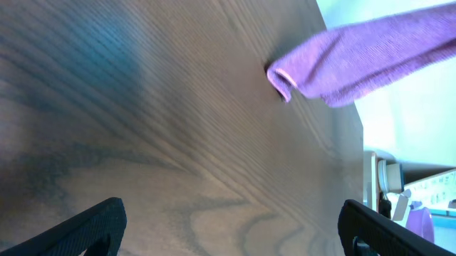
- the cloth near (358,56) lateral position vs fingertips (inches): right: 6.3
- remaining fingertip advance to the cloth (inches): 8.9
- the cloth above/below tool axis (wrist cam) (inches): up: 1.1
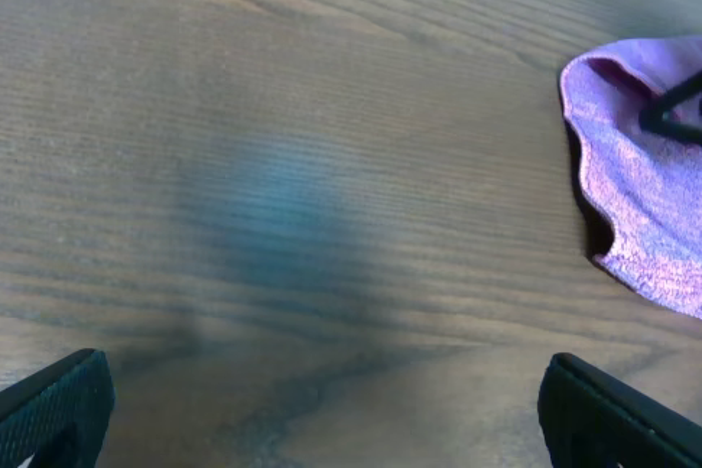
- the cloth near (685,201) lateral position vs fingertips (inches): right: 8.8
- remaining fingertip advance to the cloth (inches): 7.3
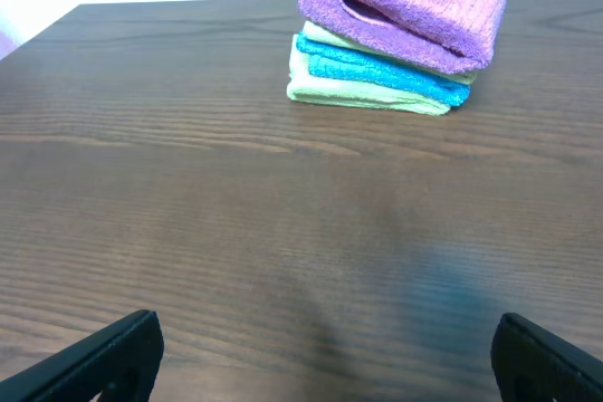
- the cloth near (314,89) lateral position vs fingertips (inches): left: 0.3
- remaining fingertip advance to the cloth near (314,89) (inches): 11.0
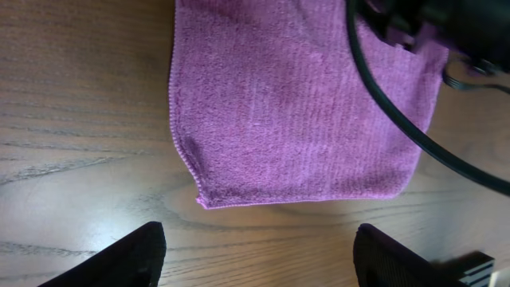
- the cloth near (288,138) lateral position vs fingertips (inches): right: 1.2
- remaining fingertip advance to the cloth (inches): 5.9
